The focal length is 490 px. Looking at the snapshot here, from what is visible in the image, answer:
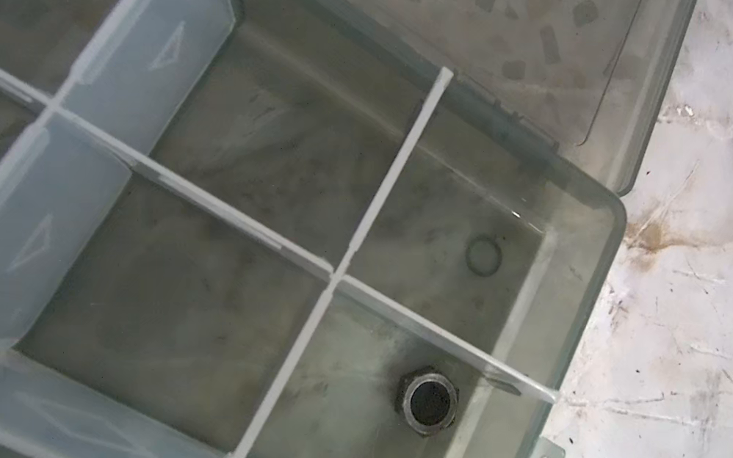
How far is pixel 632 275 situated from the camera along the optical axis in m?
0.20

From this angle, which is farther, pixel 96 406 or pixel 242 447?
pixel 96 406

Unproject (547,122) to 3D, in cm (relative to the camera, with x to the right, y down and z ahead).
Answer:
(7.9, -4.3, 20.8)

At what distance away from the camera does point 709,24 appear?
22.8cm

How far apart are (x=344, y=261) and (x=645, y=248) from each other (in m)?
0.15

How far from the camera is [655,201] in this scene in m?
0.21

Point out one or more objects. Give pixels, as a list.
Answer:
- smoky-grey organiser box (585,296)

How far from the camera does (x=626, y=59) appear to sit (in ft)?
0.71

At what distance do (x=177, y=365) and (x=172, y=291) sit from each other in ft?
0.08

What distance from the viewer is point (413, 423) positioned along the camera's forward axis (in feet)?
0.56

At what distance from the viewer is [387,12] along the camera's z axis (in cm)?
20.6

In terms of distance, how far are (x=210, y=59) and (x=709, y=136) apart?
221 mm

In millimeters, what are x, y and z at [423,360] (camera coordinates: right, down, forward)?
(23, 47, 187)

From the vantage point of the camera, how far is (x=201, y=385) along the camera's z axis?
17.7 cm

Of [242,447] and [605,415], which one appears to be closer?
[242,447]

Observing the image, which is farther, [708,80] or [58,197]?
[708,80]

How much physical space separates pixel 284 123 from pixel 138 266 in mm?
67

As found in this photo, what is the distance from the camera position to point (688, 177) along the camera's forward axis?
0.21m
